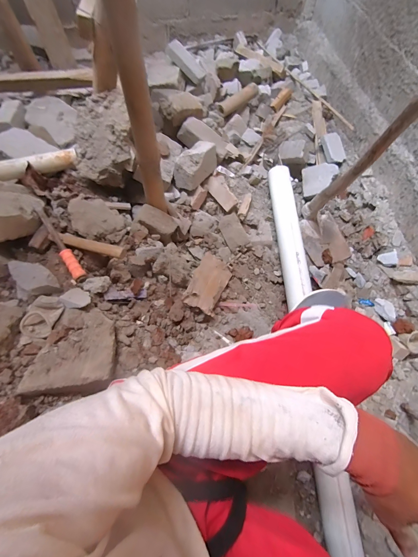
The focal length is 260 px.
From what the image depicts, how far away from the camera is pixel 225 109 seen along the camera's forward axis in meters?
1.196

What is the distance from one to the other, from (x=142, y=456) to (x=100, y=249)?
0.590 metres

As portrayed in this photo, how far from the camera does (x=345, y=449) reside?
248 millimetres

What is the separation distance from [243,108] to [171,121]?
45.9 centimetres

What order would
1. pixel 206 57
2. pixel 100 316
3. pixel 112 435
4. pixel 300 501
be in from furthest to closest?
pixel 206 57, pixel 300 501, pixel 100 316, pixel 112 435

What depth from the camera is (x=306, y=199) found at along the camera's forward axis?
112.4 cm

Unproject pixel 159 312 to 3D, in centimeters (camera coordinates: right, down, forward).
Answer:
(-14.2, 9.9, 76.2)

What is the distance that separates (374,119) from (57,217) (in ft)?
3.938

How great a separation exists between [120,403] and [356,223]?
1.107m

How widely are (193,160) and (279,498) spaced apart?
1.021 m

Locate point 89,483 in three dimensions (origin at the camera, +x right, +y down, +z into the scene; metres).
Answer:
(-0.080, 0.138, 0.177)

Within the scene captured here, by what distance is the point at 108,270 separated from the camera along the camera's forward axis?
76.8 cm

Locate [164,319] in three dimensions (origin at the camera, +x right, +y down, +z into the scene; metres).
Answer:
(-0.129, 0.118, 0.761)

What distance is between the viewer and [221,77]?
4.188 feet

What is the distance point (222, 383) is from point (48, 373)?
0.418 m

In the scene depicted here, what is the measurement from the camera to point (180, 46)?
3.962 ft

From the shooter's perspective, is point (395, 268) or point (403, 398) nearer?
point (403, 398)

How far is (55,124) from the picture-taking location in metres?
1.116

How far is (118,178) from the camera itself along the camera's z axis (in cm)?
88.3

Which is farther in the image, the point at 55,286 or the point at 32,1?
the point at 32,1

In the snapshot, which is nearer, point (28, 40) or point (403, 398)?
point (403, 398)

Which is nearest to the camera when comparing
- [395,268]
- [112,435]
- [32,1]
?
[112,435]

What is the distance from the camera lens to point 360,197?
105.1 cm
